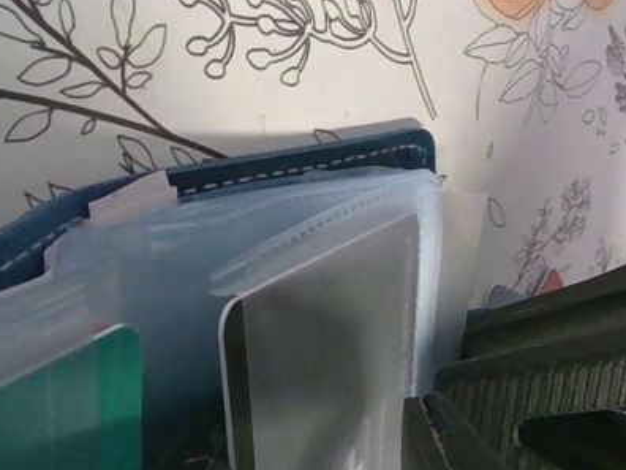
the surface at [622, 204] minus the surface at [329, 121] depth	9.3 cm.
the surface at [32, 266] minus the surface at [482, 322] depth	-6.2 cm.
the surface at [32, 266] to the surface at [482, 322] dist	9.2 cm.
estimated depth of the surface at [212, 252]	8.8 cm.
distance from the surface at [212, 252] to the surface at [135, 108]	2.1 cm.
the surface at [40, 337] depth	7.0 cm.
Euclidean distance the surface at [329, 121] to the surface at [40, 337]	5.7 cm.
